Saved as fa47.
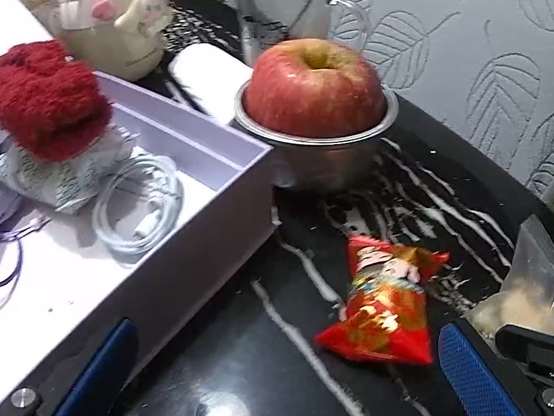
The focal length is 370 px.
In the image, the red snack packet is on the right.
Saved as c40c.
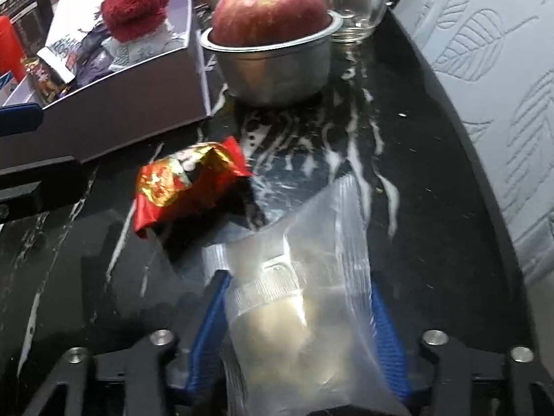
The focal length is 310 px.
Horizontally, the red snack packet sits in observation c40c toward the left.
